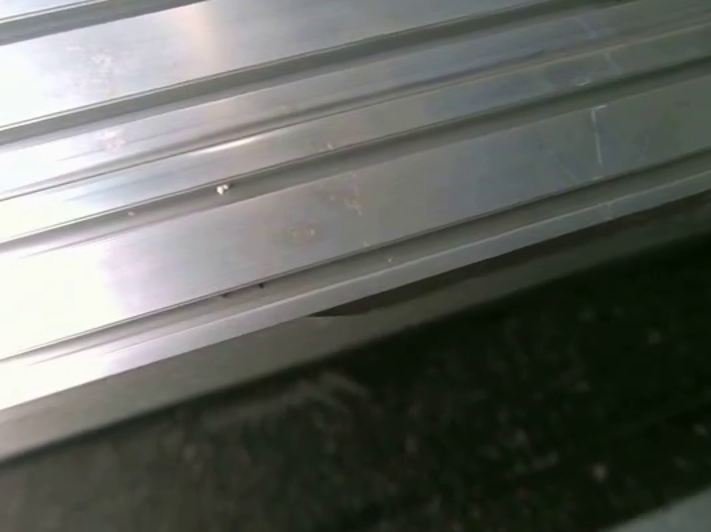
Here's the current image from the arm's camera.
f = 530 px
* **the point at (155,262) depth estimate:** 0.20 meters
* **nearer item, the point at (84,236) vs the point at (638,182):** the point at (84,236)
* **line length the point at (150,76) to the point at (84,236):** 0.07 meters
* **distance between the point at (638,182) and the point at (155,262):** 0.20 meters
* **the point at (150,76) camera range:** 0.20 meters
